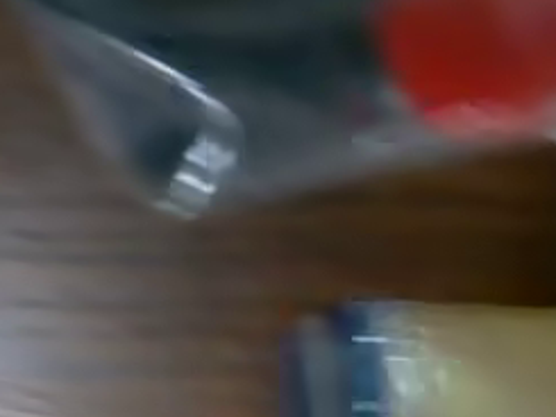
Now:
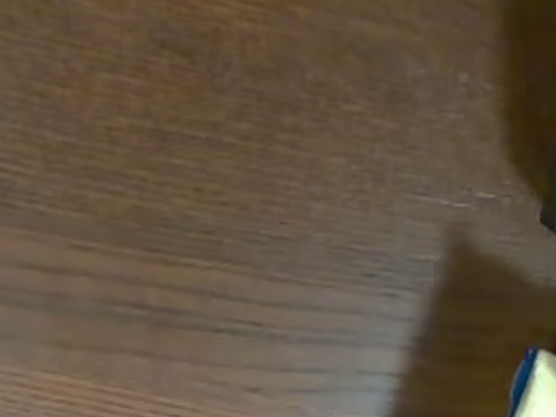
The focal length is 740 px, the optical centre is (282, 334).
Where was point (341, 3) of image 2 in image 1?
out of view
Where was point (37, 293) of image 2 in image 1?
out of view
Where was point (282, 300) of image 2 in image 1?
out of view
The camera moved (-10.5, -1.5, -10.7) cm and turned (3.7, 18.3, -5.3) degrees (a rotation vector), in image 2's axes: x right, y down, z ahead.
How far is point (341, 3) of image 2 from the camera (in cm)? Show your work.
Match in image 1: out of view, so can't triangulate
Estimated depth ≈ 16.3 cm
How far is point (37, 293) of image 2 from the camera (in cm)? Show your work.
Match in image 1: out of view, so can't triangulate
Estimated depth ≈ 18.9 cm
